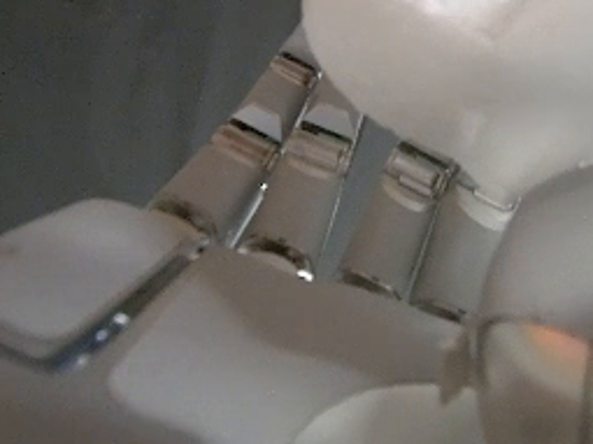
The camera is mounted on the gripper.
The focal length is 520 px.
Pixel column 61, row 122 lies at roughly 57 cm from the camera.
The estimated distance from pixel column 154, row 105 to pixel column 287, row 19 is 16 cm.
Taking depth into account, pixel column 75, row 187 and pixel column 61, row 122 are 7 cm apart.
